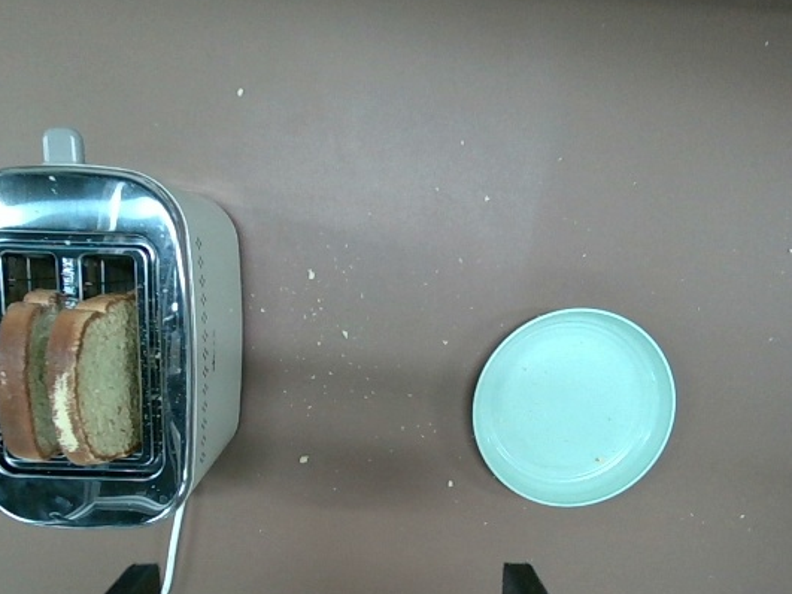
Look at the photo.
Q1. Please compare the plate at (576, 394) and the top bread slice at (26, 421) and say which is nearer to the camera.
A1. The top bread slice

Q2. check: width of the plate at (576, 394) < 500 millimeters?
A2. Yep

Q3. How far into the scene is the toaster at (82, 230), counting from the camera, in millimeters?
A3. Roughly 369 millimeters

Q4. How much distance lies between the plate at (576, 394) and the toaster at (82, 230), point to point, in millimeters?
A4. Roughly 456 millimeters

